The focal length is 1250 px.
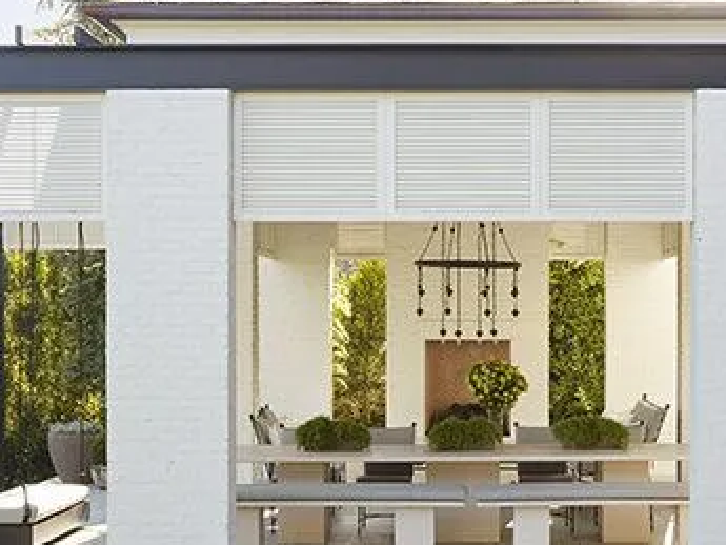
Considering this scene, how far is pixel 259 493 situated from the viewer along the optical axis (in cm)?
938

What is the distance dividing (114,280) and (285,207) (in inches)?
48.5

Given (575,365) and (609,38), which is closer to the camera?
(609,38)

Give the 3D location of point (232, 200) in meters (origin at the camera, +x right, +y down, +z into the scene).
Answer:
(-0.87, -0.48, 8.49)

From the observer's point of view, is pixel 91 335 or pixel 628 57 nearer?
pixel 628 57

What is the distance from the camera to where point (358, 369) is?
17.8 m

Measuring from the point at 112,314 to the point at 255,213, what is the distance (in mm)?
1170

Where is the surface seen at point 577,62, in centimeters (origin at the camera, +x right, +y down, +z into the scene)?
(144, -141, 833)

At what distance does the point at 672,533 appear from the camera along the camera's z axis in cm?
964

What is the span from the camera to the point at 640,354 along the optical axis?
541 inches

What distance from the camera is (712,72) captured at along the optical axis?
8.27 meters

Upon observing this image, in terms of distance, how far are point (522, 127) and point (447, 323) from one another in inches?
221

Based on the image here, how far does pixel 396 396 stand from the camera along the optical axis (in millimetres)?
13832

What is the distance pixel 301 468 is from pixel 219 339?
8.18 ft

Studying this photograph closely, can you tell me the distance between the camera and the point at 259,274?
542 inches

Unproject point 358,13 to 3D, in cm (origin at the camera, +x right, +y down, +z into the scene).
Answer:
(-3, -213, 1040)

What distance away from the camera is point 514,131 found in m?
8.43

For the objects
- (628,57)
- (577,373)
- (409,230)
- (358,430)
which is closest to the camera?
(628,57)

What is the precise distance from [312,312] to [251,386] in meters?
1.25

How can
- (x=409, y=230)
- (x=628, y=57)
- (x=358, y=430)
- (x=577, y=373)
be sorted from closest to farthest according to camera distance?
1. (x=628, y=57)
2. (x=358, y=430)
3. (x=409, y=230)
4. (x=577, y=373)

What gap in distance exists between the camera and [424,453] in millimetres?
9585

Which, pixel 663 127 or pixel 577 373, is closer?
pixel 663 127

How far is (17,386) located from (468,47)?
961cm
